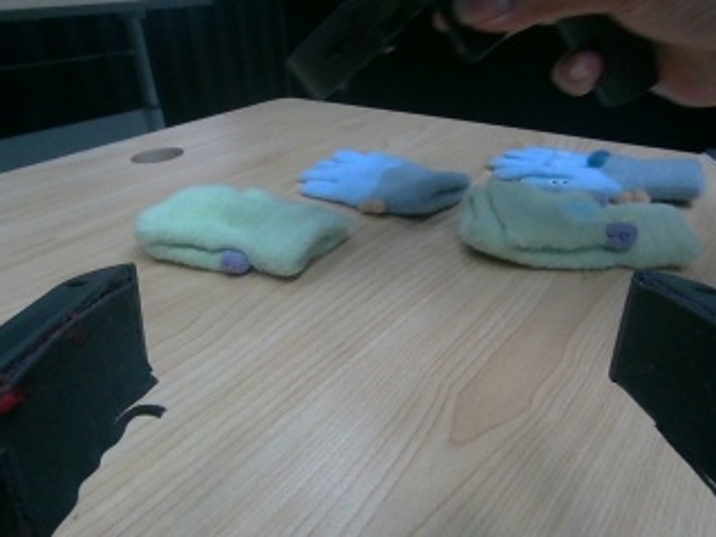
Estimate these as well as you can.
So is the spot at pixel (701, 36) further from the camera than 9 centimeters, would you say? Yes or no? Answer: Yes
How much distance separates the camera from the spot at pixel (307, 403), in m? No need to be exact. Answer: 0.18 meters
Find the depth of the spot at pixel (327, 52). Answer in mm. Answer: 210 millimeters
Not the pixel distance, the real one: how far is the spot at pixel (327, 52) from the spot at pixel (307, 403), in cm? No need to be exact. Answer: 15 centimeters
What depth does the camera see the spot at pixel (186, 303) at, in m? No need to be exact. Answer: 0.24 meters
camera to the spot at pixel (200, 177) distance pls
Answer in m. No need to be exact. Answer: 0.40 meters
